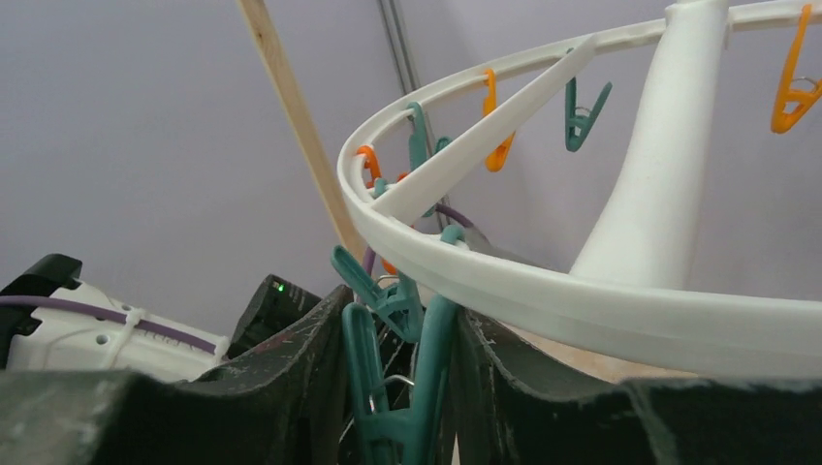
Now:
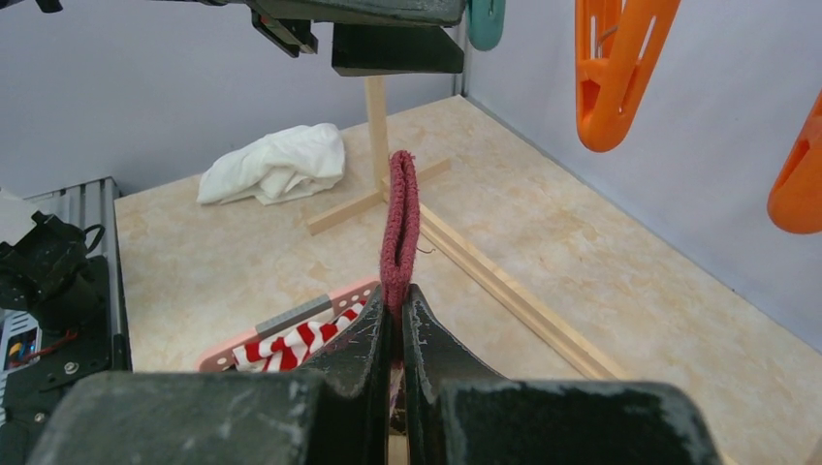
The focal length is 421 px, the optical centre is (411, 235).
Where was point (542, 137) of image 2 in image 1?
[536, 255]
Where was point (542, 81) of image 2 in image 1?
[518, 208]
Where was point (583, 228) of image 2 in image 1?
hidden
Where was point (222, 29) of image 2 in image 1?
[222, 249]
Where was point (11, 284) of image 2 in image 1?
moved
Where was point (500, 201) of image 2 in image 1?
hidden
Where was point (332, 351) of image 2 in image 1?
on the gripper
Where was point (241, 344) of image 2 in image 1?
out of view
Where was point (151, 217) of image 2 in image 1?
hidden
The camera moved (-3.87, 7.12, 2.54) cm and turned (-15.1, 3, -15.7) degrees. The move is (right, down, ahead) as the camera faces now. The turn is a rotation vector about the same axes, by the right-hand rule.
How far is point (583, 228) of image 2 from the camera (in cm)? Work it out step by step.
Same point in image 1: hidden, so can't triangulate
Depth ≈ 63.7 cm
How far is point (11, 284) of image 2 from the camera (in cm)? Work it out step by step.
Same point in image 1: it moved, so can't triangulate
Depth ≈ 41.6 cm
